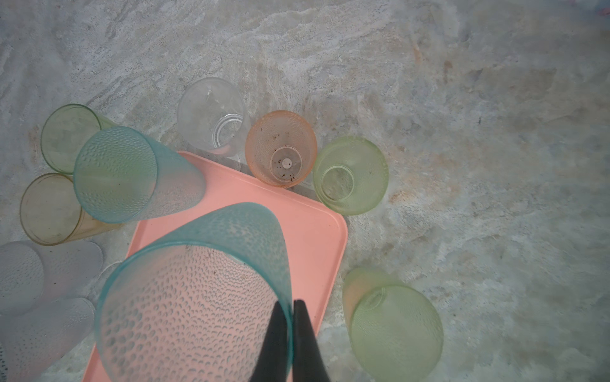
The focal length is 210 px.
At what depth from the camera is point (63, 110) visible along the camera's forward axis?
9.56 inches

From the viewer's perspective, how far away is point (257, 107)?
0.30m

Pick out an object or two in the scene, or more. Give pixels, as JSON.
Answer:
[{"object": "teal glass", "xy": [184, 314]}]

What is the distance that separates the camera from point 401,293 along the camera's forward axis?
0.18 meters

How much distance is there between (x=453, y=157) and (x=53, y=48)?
610 millimetres

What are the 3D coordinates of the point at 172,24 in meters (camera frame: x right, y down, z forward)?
(-0.174, -0.234, 0.322)

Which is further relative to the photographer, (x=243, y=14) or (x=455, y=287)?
(x=243, y=14)

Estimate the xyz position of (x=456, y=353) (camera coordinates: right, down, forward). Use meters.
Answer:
(0.209, 0.189, 0.266)

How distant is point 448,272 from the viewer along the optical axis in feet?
0.89

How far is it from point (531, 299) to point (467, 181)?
0.15 meters

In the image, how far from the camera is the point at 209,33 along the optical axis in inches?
12.48

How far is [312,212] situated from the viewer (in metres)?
0.28

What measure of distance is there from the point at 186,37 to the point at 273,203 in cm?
26.6

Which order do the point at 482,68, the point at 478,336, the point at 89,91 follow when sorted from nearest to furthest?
the point at 478,336 → the point at 482,68 → the point at 89,91

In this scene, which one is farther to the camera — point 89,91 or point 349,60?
point 89,91

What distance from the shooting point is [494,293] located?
0.875ft

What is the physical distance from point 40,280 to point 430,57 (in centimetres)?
52.9

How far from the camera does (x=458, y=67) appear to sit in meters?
0.29
